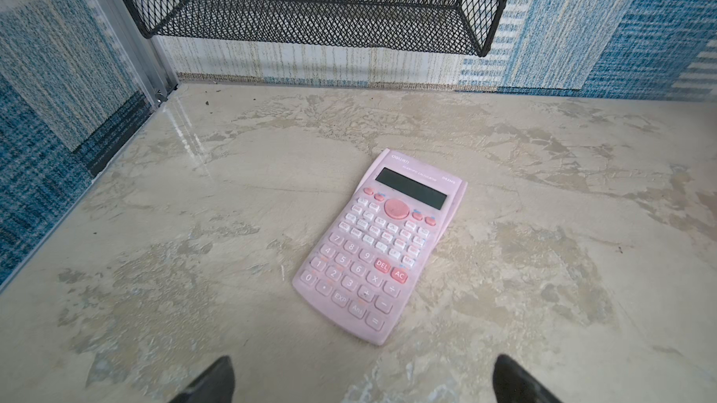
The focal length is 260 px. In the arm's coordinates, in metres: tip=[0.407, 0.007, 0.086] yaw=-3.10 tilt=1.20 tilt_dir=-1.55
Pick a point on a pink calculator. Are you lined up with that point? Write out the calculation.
Pink calculator: at (357, 276)
Spot straight below the gripper: (359, 399)
Offset right in the image: about -0.002 m
Offset up in the image: about 0.066 m
Image right, in the arm's axes = (cos(yaw), sin(yaw)) = (cos(-3.10), sin(-3.10)) = (-0.999, -0.042)
Image up, in the arm's axes = (-sin(yaw), cos(yaw)) = (0.042, -0.999)
Move = offset right * image right + offset up * image up = -0.002 * (-0.999, -0.042) + 0.066 * (0.042, -0.999) = (0.005, -0.066) m
Goal = tip + move = (0.407, 0.007) + (0.005, -0.066) = (0.412, -0.059) m
Distance to move = sqrt(0.005^2 + (-0.066)^2) = 0.066 m
Lined up (within 0.02 m)? 0.066 >= 0.02, so no
